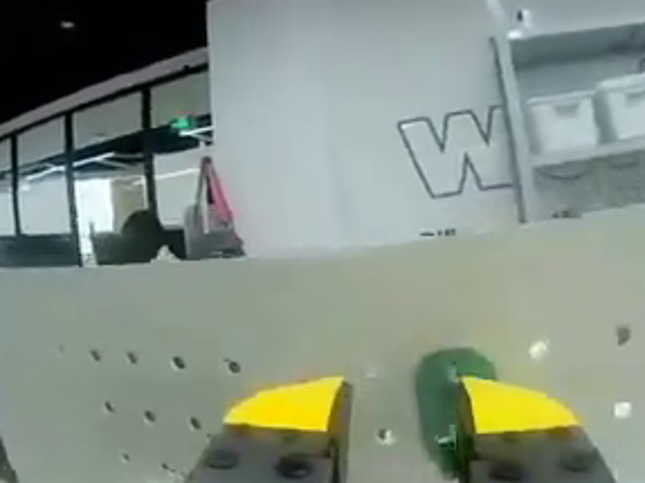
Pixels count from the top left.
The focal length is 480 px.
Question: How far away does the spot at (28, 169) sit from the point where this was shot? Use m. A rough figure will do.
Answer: 4.5m.

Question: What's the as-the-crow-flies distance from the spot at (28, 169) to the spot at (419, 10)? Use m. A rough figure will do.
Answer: 4.4m.

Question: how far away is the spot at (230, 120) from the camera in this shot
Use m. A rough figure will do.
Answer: 2.8m.

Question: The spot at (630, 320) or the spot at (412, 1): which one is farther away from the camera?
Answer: The spot at (412, 1).

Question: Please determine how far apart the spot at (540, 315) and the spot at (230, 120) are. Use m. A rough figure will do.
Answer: 2.8m.

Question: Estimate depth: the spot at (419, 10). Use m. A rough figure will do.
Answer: 2.5m.

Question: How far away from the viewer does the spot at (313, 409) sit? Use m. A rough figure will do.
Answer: 0.1m.

